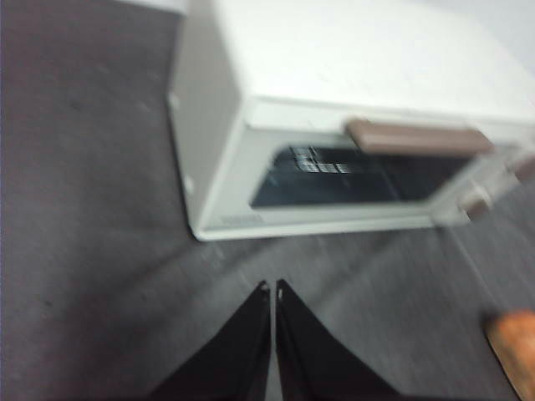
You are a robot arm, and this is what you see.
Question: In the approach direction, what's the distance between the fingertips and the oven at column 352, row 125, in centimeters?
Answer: 16.0cm

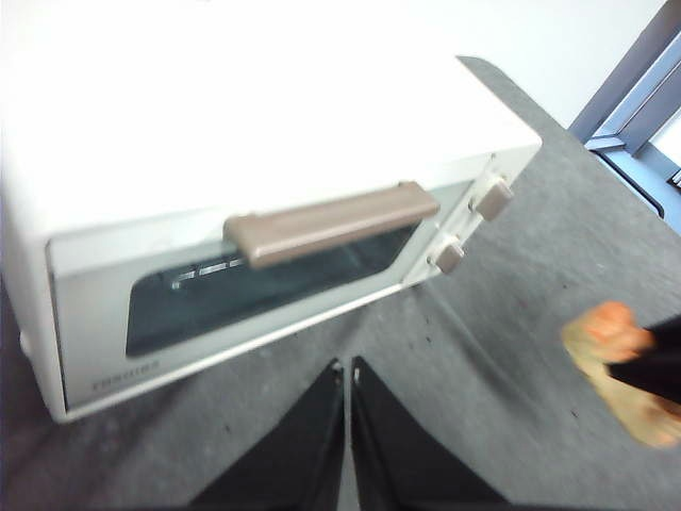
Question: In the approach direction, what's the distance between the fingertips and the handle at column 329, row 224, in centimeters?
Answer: 13.3cm

